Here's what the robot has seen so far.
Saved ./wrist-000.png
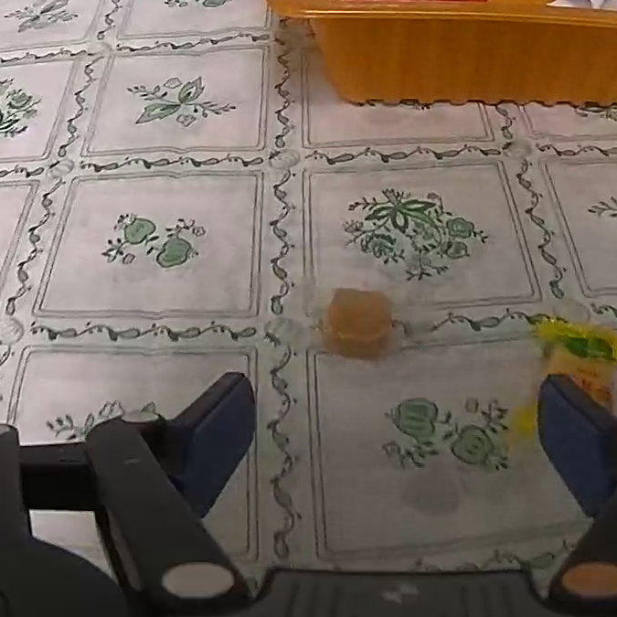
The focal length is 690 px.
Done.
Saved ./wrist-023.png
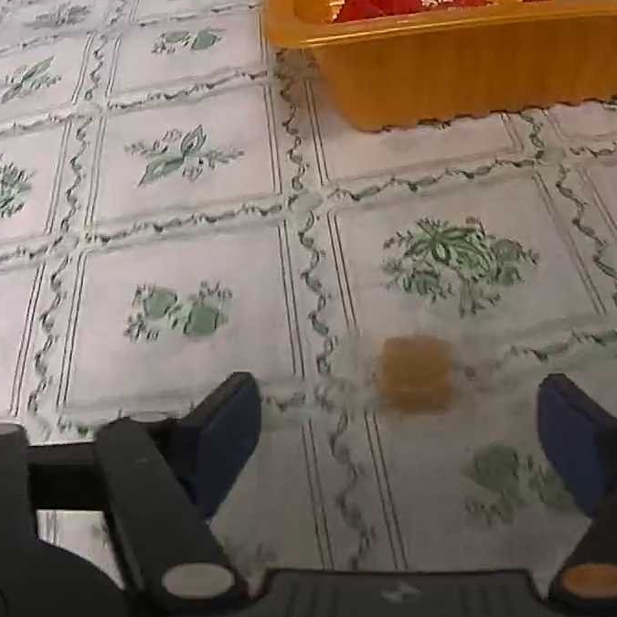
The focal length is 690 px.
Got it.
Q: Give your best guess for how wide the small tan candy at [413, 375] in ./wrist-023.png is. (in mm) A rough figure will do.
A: Maybe 24 millimetres.
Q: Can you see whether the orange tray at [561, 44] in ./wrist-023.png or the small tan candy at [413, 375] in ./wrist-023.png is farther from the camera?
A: The orange tray is farther.
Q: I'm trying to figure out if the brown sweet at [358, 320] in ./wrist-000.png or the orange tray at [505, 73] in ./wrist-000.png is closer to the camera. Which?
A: The brown sweet is closest.
